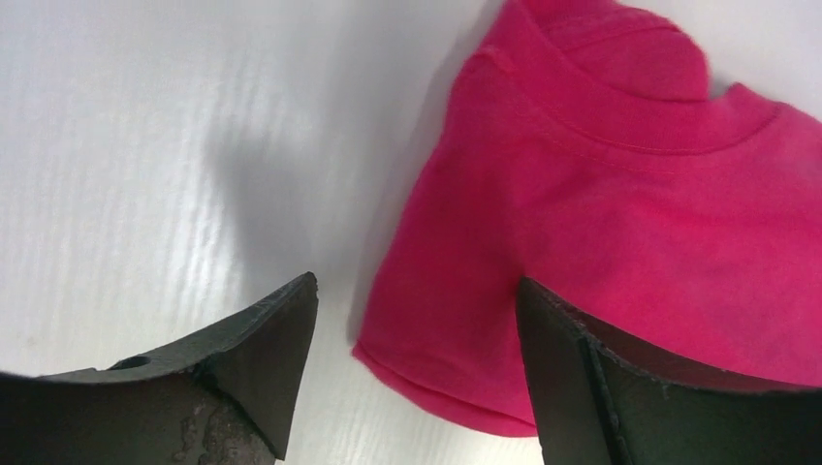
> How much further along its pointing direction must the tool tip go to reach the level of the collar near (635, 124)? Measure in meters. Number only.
0.04
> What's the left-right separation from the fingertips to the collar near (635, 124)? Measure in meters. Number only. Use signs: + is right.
0.08
